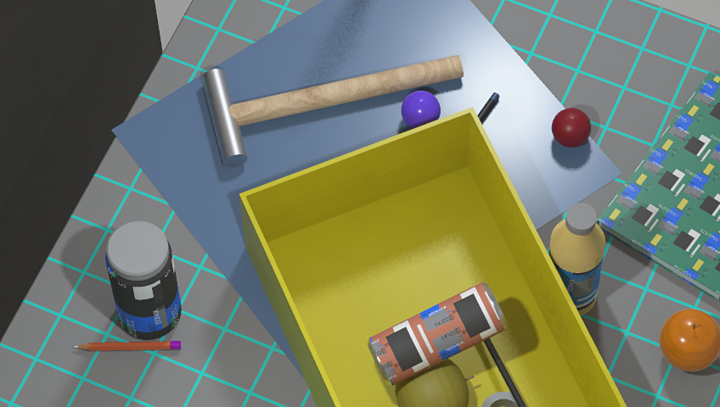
| line length the ball at x=571, y=127 to the jar at x=143, y=280 (m) | 0.50 |
| the jar at x=143, y=280 camera distance (m) | 2.52 |
| measured distance the bottle at x=579, y=254 to the book at x=677, y=196 (m) | 0.21 |
| distance from camera to the bottle at x=579, y=254 (m) | 2.53 |
| lens-to-pixel x=419, y=58 distance (m) | 2.79 |
| 3D distance between pixel x=340, y=398 and pixel x=419, y=58 (m) | 0.42 |
